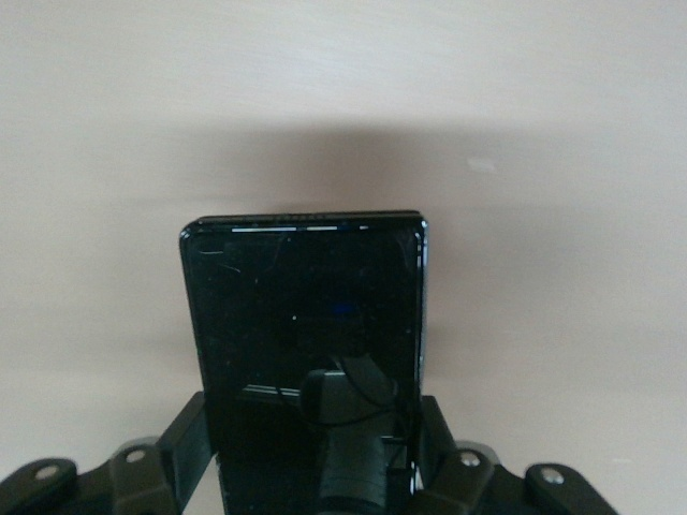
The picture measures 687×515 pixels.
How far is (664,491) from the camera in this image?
0.226 meters

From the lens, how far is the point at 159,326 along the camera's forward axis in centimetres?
20.1

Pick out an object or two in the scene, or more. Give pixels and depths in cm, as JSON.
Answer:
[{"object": "phone", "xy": [306, 343], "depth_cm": 12.6}]

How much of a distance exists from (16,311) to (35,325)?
0.42 inches

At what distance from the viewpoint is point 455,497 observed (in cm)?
9.2

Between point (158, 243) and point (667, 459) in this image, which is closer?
point (158, 243)

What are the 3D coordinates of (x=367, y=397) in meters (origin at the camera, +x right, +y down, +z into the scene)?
(0.007, 0.043, 0.130)

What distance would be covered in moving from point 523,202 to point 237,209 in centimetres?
12.3

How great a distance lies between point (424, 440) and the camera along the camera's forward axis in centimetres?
12.5

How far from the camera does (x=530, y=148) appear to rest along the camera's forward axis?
16.9 cm

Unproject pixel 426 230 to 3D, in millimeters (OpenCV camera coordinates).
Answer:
(23, -8, 117)

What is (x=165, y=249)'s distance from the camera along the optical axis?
0.188 metres

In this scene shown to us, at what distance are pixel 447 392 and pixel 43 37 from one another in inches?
9.16

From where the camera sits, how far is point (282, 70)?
0.161 m

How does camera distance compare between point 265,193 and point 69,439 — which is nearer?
point 265,193

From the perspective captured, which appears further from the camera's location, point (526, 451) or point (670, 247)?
point (526, 451)

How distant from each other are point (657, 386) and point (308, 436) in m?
0.181

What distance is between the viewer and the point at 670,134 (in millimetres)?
165
